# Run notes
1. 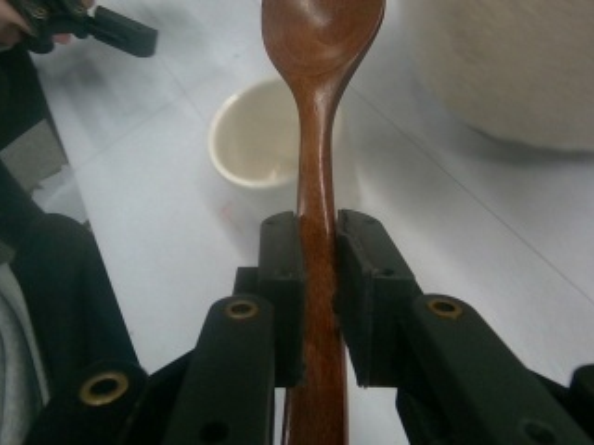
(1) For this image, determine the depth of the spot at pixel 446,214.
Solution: ~21.3 cm
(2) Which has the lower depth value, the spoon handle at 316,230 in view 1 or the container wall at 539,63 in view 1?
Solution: the spoon handle
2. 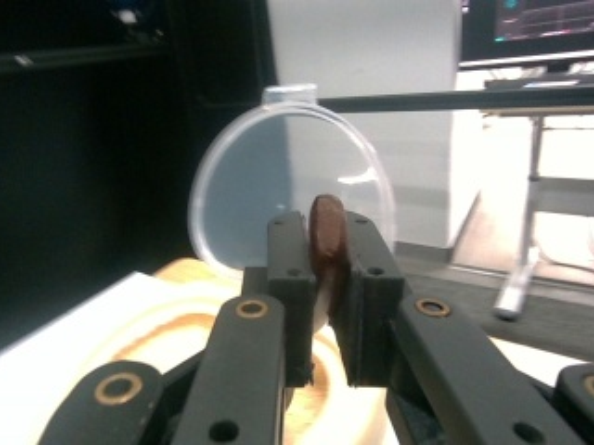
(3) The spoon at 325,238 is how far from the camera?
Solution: ~9.1 cm
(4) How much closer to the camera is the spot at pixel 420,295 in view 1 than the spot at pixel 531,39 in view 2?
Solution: 131.8 cm
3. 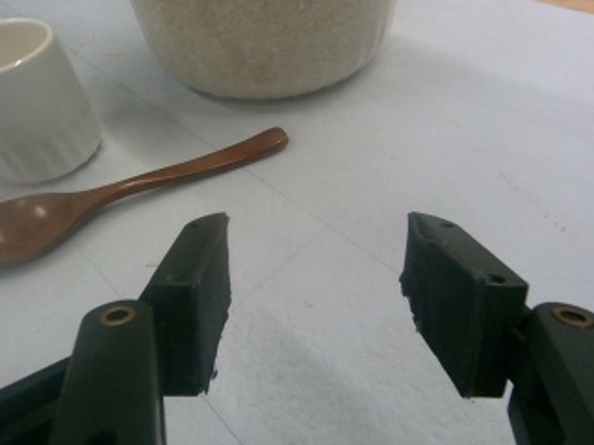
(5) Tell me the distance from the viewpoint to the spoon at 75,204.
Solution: ~20.0 cm
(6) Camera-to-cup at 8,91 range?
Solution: ~17.9 cm
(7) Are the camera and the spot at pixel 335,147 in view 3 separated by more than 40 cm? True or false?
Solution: false
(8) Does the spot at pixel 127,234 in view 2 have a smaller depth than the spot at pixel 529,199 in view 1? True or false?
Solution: false
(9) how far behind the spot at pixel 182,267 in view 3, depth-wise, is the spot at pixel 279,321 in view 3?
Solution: ~9.0 cm
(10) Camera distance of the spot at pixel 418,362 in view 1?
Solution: ~6.8 cm
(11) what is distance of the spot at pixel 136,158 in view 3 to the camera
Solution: ~23.5 cm
